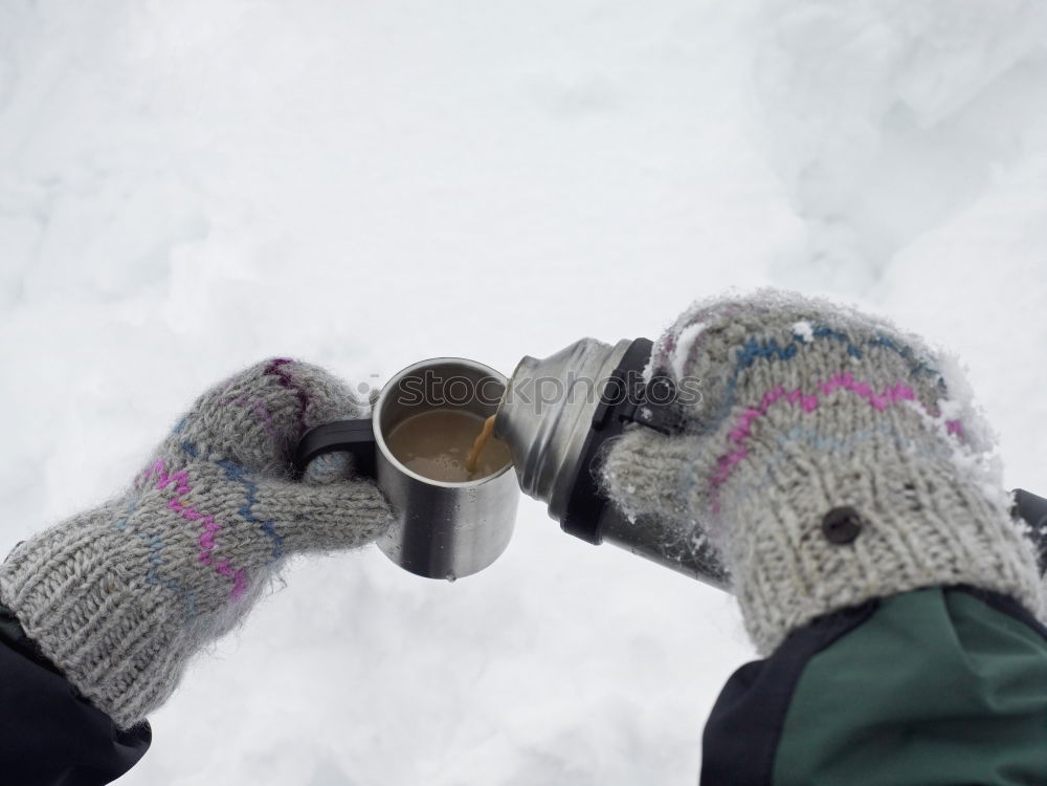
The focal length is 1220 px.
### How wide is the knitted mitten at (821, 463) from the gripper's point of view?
about 14.0 cm

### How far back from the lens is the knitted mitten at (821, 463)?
about 49.2 cm

